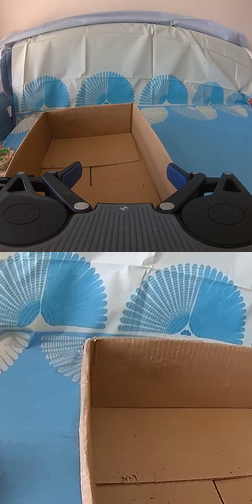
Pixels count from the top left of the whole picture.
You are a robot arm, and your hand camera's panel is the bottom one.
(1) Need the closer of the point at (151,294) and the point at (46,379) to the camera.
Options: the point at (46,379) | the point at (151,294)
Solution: the point at (46,379)
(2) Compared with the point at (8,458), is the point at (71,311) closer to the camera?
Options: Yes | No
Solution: No
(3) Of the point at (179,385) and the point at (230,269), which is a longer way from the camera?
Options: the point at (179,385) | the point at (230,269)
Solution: the point at (230,269)
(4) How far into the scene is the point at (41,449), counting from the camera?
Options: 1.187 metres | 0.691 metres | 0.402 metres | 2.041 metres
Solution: 0.402 metres
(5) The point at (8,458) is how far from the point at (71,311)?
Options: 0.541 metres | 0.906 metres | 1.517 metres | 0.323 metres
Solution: 0.323 metres
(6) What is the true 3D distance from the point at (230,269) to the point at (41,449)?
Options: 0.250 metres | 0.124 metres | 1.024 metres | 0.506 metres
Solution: 0.506 metres
